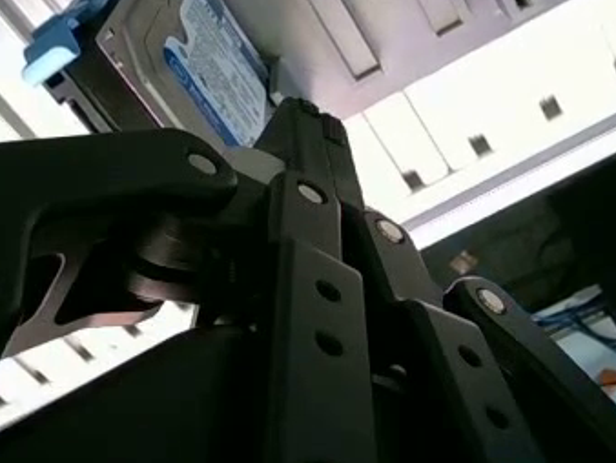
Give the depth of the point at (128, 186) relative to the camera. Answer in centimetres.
10 centimetres
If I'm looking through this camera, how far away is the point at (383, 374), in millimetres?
98 millimetres
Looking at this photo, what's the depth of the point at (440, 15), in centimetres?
33 centimetres
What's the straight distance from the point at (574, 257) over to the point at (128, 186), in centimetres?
148 centimetres
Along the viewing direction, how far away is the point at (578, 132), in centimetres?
39 centimetres
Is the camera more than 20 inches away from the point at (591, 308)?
Yes
